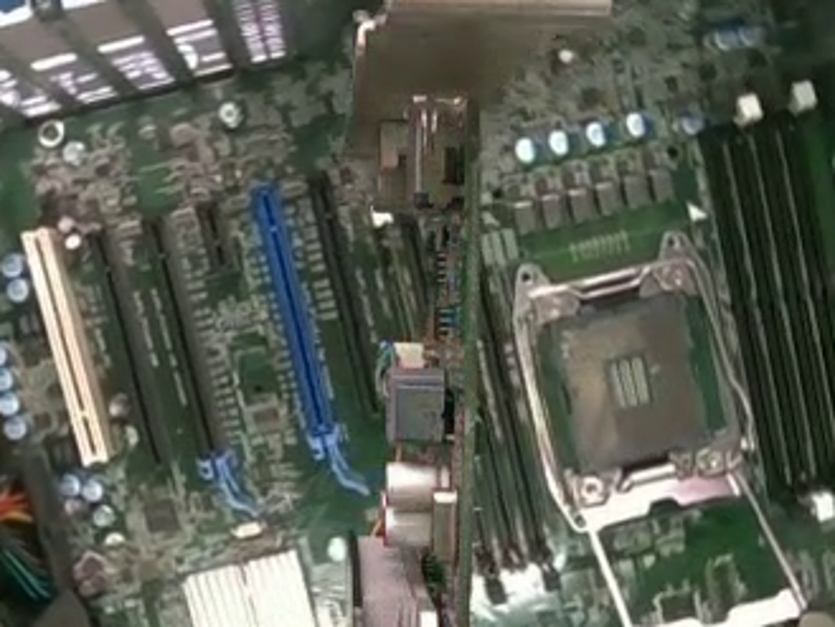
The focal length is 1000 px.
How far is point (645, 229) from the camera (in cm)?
36.9
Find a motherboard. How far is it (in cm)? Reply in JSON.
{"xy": [191, 290], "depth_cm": 36.7}
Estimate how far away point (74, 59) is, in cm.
29.5
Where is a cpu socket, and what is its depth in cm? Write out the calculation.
Position in the image: (638, 399)
Edge pixels: (546, 482), (749, 426)
Size in pixels = sqrt((749 - 546)^2 + (482 - 426)^2) = 211 px
True size ≈ 8.0 cm
Distance = focal length * true size / size in pixels = 1000 * 8.0 / 211 = 37.9 cm
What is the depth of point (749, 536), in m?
0.38
